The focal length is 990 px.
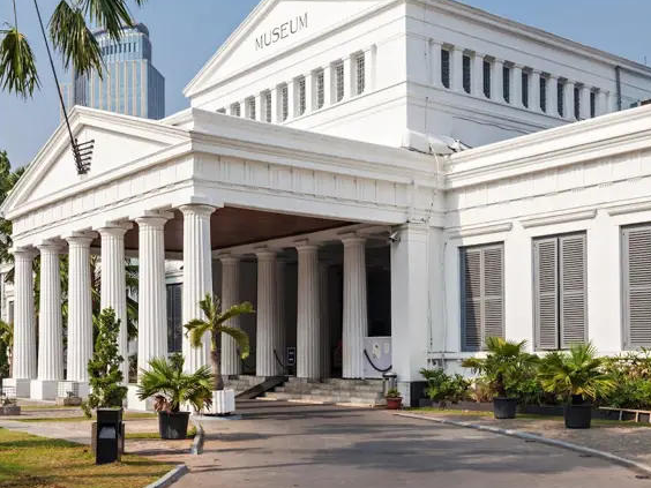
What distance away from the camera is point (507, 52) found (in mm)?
39774

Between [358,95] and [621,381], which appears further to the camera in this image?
[358,95]

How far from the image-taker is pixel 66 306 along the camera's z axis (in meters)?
44.0

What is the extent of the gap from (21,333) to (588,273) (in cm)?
2205

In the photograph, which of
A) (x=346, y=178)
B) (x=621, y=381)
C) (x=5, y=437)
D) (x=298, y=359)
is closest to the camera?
(x=5, y=437)

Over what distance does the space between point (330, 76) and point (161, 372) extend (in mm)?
20678

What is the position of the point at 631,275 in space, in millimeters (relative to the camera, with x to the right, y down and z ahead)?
(8372, 842, 27655)

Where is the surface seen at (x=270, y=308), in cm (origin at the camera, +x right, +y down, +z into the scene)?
(-223, 261, 4010)

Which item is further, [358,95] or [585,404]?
[358,95]

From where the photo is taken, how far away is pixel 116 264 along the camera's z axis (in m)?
32.0

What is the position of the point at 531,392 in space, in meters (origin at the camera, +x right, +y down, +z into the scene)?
(5.69, 4.12, 27.94)

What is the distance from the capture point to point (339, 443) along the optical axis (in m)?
21.0

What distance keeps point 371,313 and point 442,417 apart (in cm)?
1789

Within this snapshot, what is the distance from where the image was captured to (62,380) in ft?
122

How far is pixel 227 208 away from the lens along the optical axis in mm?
30667

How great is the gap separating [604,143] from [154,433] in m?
14.6

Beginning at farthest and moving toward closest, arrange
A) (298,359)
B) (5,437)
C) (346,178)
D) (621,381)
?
1. (298,359)
2. (346,178)
3. (621,381)
4. (5,437)

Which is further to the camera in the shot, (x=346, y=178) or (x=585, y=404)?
(x=346, y=178)

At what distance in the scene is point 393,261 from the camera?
32876mm

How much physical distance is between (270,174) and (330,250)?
13354 mm

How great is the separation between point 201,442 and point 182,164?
9.67 metres

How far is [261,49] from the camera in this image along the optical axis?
42760 mm

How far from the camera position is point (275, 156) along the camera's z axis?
2883 cm
